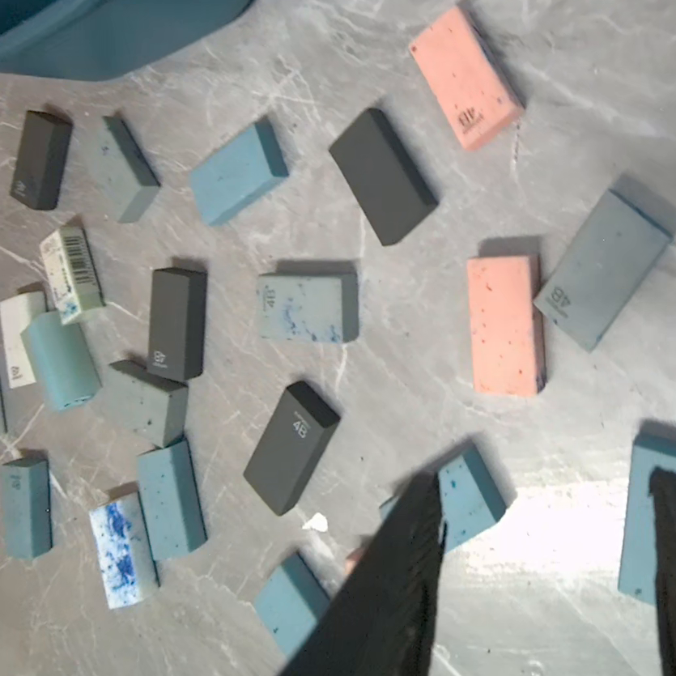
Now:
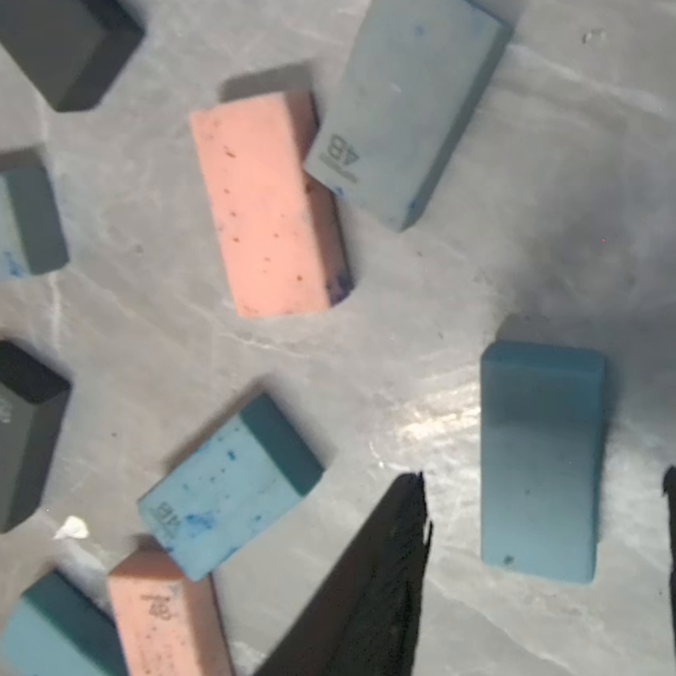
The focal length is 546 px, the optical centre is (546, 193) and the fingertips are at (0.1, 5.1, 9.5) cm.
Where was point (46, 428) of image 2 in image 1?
[320, 446]
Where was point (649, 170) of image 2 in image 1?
out of view
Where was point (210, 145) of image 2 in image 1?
[477, 281]
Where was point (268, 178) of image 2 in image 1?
[511, 306]
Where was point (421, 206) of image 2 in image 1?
[601, 336]
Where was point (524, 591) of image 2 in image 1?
[641, 625]
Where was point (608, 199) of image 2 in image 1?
out of view
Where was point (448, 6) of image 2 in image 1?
[638, 224]
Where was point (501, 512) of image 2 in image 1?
[635, 557]
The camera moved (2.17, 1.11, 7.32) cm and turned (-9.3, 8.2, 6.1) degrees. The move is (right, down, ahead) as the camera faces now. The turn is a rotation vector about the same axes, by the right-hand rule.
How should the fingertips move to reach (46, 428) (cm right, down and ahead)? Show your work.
Same point in image 1: (320, 446)
Lens distortion: small
Corrected for the turn = (320, 446) rotated by (9.3, -8.2, -6.1) degrees = (265, 384)
Disparity in x = 265 - 46 = 219 px
Pixels from centre = 265 - 546 = -281 px
Depth = (focal length * move right - pixels from centre * move ahead) / disparity = (546 * 2.17 - (-281) * 7.32) / 219 = (1184.82 - (-2056.92)) / 219 = 3241.74 / 219 = 14.8 cm
Right of the camera ~ -13.6 cm
Down from the camera ~ 6.0 cm
Offset = (right, down, depth) - fingertips = (-13.6, 6.0, 14.8) - (0.1, 5.1, 9.5) = (-13.7, 0.9, 5.3) cm
Between the fingers? no
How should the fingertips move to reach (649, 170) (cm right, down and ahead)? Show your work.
Same point in image 1: out of view, so can't triangulate
Depth ~ 10.8 cm
Right of the camera = (x - centre x) * depth / focal length = (649 - 546) * 10.8 / 546 = 2.0 cm
Down from the camera = (y - centre y) * depth / focal length = (170 - 193) * 10.8 / 546 = -0.5 cm
Offset = (right, down, depth) - fingertips = (2.0, -0.5, 10.8) - (0.1, 5.1, 9.5) = (1.9, -5.6, 1.3) cm
Between the fingers? no
